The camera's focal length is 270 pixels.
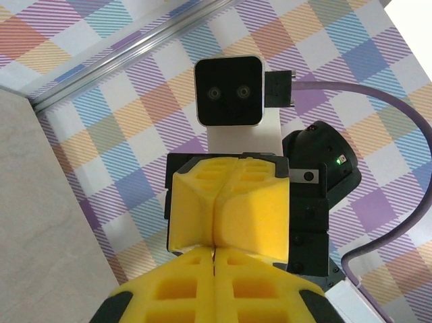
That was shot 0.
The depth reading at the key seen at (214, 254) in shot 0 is 85 millimeters.
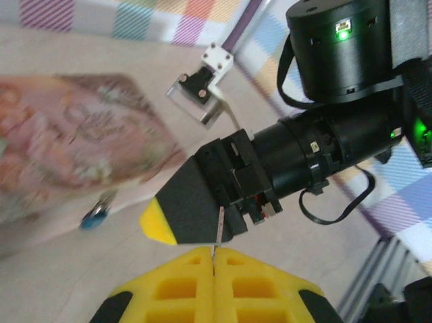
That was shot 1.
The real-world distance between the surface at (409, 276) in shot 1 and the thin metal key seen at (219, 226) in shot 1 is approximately 672 millimeters.
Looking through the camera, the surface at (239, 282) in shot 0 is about 71 millimeters away.
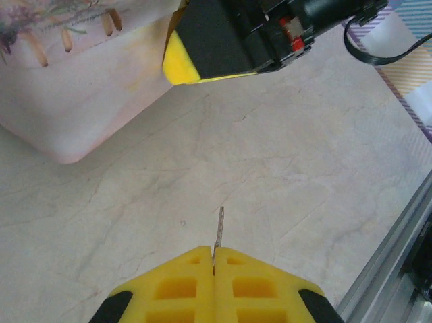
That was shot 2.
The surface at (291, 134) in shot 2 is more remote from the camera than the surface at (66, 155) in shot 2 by 203 millimeters.
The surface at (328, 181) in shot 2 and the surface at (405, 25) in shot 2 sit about 487 millimeters from each other.
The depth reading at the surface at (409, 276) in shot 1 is 607 millimeters.
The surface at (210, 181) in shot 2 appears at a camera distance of 275 millimeters.
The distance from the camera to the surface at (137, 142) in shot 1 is 337 millimeters.
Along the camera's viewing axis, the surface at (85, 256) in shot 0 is 580 millimeters out.
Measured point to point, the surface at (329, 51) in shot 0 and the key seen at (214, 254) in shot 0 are 762 millimeters apart.
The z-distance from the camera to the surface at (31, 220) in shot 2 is 192 millimeters.
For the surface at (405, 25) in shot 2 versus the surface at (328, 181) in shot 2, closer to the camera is the surface at (328, 181) in shot 2.
